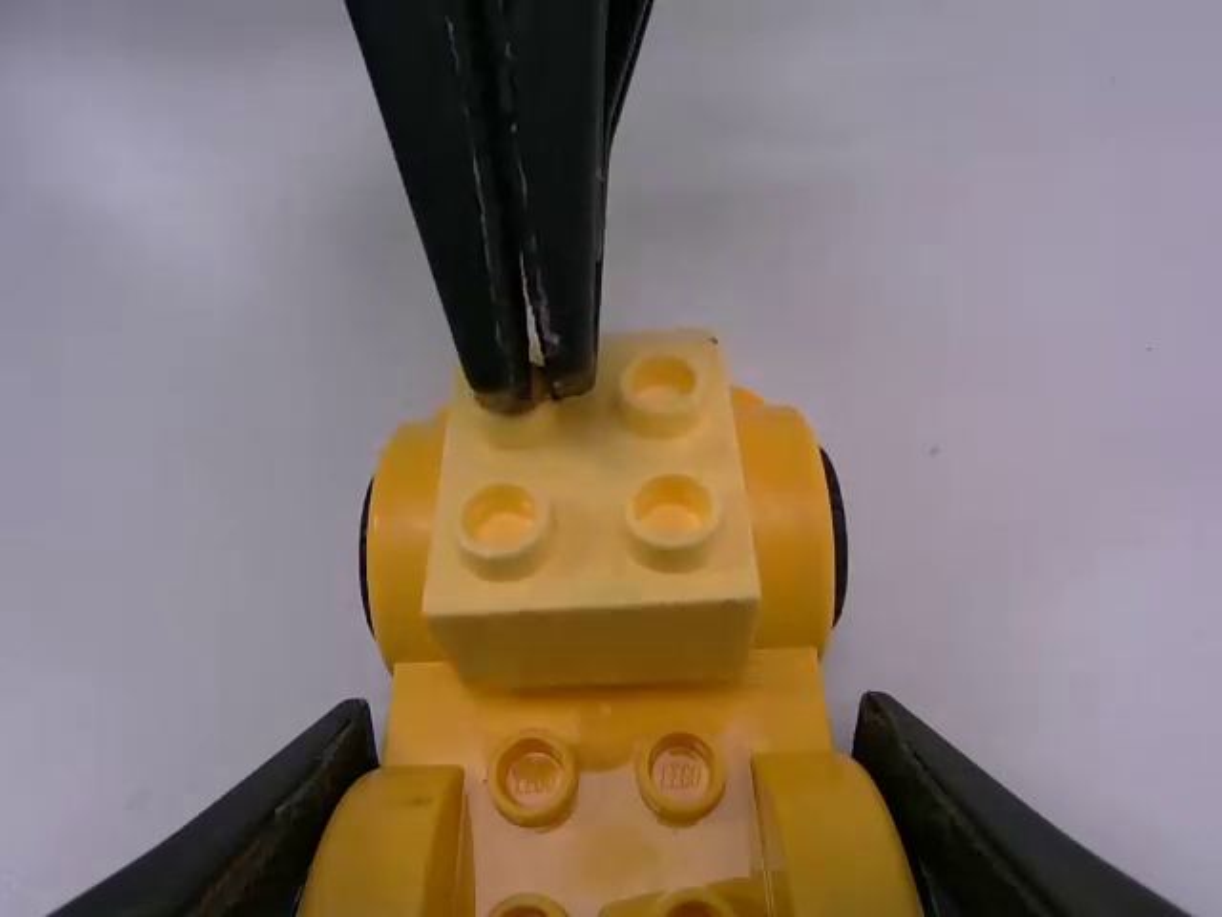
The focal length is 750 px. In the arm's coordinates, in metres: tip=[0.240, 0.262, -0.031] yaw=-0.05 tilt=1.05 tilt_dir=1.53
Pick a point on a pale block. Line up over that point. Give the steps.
Pale block: pixel (594, 648)
Spot straight below the gripper: (618, 742)
Offset right in the picture ≈ -0.001 m
Offset up in the picture ≈ 0.003 m
Picture right, in the arm's axes = (cos(yaw), sin(yaw)) = (cos(-0.05), sin(-0.05)) = (0.999, -0.050)
Picture up, in the arm's axes = (-sin(yaw), cos(yaw)) = (0.050, 0.999)
Move = offset right · picture right + offset up · picture up = -0.001 · (0.999, -0.050) + 0.003 · (0.050, 0.999) = (-0.001, 0.003) m
New position = tip + move = (0.240, 0.262) + (-0.001, 0.003) = (0.239, 0.265) m
Distance to move = √((-0.001)² + 0.003²) = 0.003 m
Lined up to begin with (within 0.02 m)? 0.003 < 0.02, so yes
